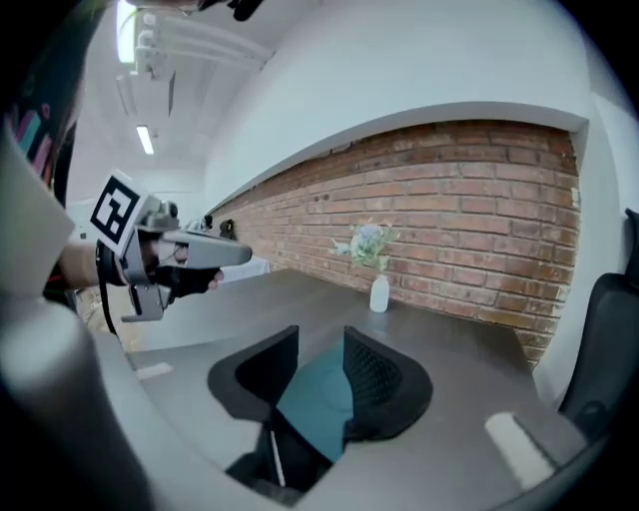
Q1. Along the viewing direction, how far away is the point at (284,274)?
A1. 0.886 m

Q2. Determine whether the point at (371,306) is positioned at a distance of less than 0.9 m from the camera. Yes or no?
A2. Yes

